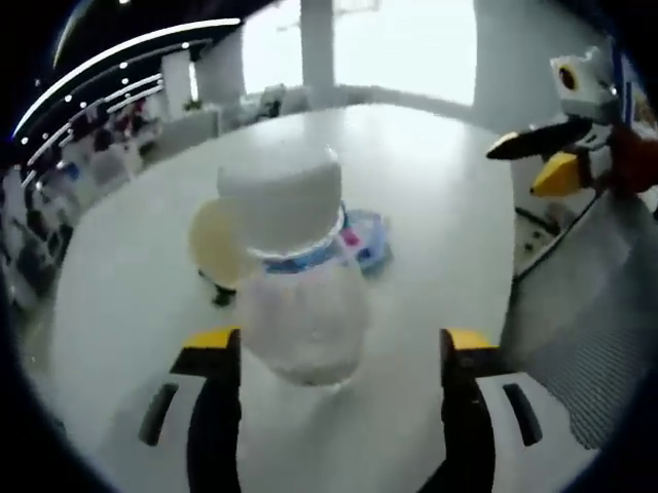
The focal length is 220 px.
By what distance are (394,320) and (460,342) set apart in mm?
122

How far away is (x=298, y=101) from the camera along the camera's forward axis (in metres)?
1.896

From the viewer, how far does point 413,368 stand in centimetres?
16.2

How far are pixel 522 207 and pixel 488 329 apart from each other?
2182 mm

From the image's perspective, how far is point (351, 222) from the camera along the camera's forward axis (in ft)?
0.931

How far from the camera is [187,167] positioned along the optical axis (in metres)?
0.550

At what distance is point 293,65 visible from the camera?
8.505ft

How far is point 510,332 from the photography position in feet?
0.574

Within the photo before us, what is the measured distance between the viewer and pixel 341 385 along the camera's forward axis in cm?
15.4

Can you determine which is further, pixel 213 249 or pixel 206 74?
pixel 206 74

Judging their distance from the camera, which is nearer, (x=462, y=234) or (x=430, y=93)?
(x=462, y=234)

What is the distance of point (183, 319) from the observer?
189 millimetres

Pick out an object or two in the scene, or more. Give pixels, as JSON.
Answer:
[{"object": "clear water bottle", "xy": [298, 277]}]

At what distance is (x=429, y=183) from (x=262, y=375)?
45.0 centimetres

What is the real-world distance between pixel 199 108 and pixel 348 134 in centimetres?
312.6

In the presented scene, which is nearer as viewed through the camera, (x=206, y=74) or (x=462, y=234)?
(x=462, y=234)

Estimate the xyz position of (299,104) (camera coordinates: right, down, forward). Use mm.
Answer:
(-386, -1395, 1907)

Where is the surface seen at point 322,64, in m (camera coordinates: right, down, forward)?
(-0.202, -2.367, 2.227)
